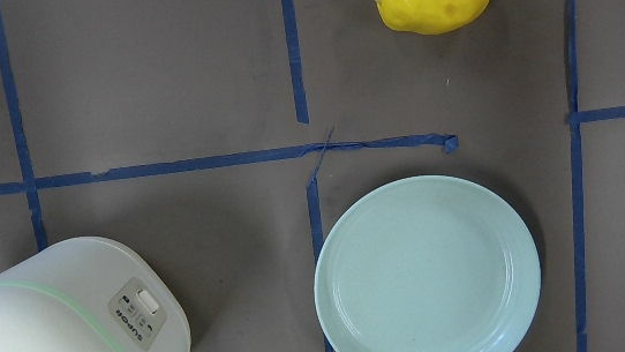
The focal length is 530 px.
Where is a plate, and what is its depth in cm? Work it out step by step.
Pixel: (429, 267)
Edge pixels: (315, 283), (539, 283)
Span in pixels = 539 − 315 = 224 px
Physical span ≈ 19.5 cm
Depth = focal length × physical span ÷ span in pixels = 530 × 19.5 ÷ 224 = 46.1 cm
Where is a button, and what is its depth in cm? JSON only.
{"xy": [144, 296], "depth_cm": 40.3}
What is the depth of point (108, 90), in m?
0.450
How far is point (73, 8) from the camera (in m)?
0.438
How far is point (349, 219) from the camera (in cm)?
45.4
